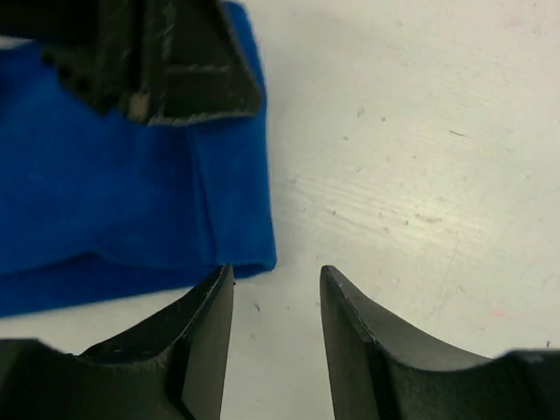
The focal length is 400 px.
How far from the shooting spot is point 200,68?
0.184m

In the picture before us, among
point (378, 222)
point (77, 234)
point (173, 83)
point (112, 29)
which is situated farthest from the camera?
point (378, 222)

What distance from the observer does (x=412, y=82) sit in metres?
0.263

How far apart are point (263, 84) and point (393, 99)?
0.085 m

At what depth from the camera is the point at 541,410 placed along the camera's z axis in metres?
0.030

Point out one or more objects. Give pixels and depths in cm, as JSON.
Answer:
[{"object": "blue towel", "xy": [69, 201], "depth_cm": 23.8}]

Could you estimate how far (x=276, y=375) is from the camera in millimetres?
242

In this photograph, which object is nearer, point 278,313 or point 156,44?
point 156,44

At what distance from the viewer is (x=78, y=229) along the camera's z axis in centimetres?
23.2

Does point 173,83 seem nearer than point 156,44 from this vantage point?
No

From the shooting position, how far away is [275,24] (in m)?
0.270

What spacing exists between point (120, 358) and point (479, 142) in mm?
256

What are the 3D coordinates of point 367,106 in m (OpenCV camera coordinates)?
(0.057, -0.067, 0.262)

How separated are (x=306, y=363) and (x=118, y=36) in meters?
0.200

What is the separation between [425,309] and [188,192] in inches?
6.39

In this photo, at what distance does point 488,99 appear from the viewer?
26.0cm

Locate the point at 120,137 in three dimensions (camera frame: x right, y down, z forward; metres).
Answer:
(-0.098, -0.044, 0.245)

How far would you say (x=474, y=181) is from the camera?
254mm
